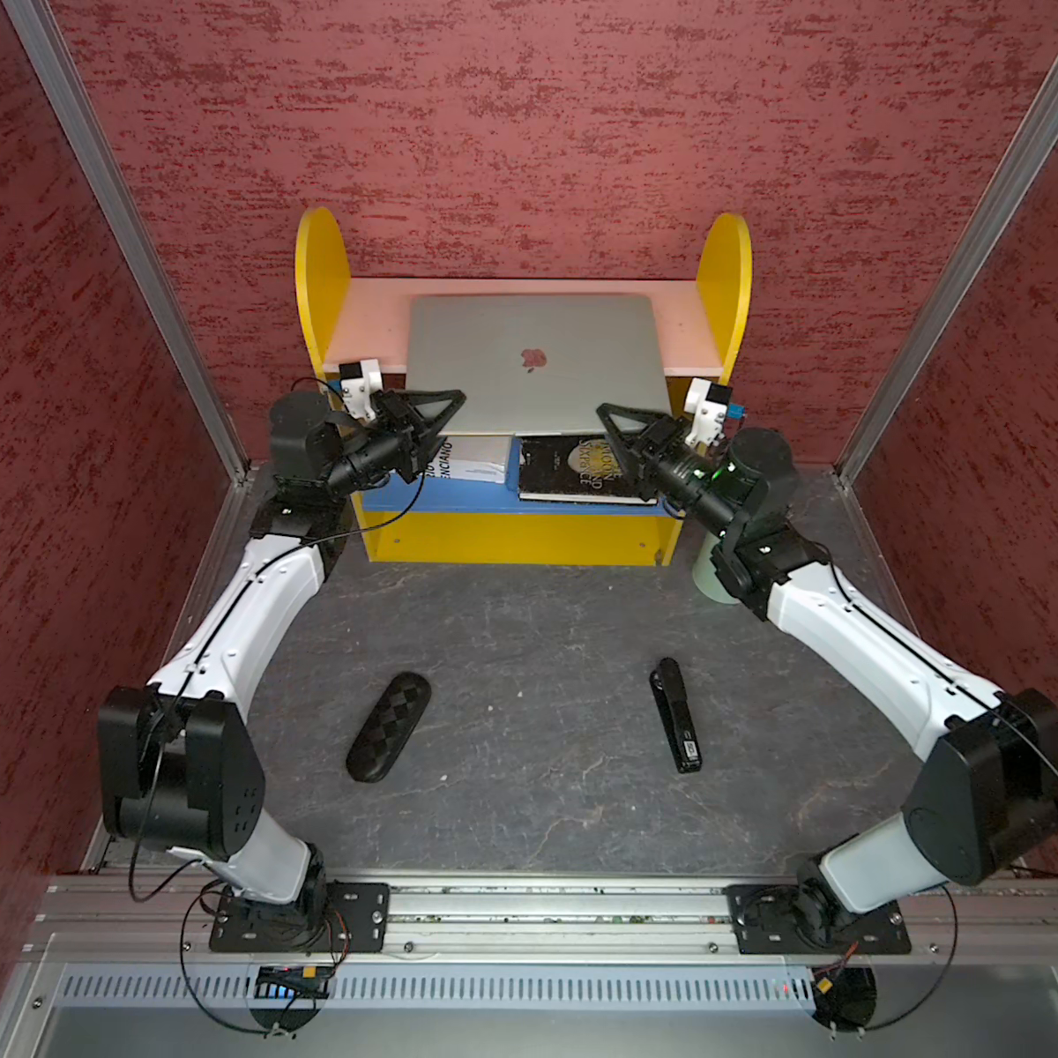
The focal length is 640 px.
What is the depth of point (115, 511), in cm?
89.4
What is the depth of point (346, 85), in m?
0.771
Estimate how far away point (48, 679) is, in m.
0.769
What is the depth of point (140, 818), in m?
0.452
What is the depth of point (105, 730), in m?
0.439
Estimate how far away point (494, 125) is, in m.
0.806
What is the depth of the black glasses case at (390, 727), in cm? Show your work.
Edge pixels: (358, 781), (421, 673)
Real size ≈ 16.6 cm
Size in the image = sqrt((421 - 358)^2 + (781 - 673)^2) = 125 px
Depth = focal length * real size / size in the image = 640 * 16.6 / 125 = 85.0 cm
